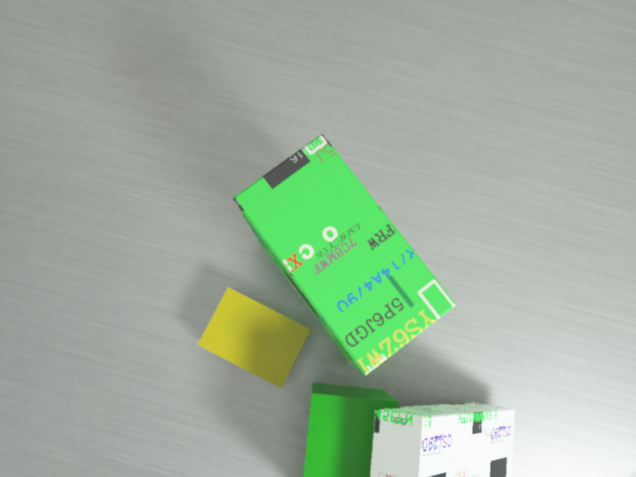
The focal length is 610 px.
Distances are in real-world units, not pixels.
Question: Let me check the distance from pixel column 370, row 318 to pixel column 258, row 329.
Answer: approximately 4 inches

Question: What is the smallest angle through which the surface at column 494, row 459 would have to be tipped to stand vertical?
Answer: approximately 38 degrees

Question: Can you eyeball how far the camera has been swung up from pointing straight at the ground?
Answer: approximately 9 degrees

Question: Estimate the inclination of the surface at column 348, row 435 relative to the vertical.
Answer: approximately 90 degrees

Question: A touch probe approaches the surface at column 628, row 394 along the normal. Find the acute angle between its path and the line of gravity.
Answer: approximately 0 degrees

